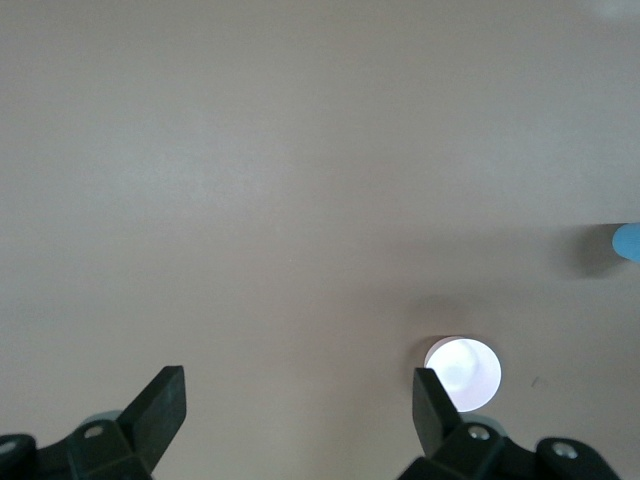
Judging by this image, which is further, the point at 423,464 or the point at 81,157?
the point at 81,157

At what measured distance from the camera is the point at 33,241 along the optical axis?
612 millimetres

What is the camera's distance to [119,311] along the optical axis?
626mm

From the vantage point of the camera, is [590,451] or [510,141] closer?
[590,451]

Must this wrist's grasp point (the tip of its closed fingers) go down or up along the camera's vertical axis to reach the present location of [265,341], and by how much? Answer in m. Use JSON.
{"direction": "down", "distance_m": 0.096}

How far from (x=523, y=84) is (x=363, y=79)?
242mm

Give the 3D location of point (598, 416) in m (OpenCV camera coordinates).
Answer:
(0.464, 0.290, 0.648)

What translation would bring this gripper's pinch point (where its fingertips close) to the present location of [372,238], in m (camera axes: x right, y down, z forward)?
(0.088, -0.071, 0.446)

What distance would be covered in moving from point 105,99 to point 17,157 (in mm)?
167

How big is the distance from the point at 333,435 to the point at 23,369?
1.734 ft

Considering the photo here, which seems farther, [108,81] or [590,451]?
[108,81]

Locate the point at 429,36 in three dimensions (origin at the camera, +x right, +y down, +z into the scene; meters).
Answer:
(0.158, -0.308, 0.571)

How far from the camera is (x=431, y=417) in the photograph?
0.124 meters

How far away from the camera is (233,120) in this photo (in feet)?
1.928

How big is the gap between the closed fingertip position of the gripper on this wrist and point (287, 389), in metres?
0.513

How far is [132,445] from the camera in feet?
0.368

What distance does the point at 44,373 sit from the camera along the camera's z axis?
640 mm

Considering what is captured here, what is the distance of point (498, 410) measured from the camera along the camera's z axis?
64.7cm

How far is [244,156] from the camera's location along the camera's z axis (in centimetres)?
59.4

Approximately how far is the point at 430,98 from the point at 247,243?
1.173 ft

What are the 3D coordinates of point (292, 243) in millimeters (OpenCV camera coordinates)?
(-48, -1, 611)

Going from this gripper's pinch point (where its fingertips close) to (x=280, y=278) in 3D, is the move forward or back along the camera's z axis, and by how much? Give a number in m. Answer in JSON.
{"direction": "forward", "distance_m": 0.454}

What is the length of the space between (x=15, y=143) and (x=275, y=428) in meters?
0.613

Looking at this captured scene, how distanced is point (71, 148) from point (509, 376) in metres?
0.790

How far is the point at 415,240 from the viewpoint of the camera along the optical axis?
611mm
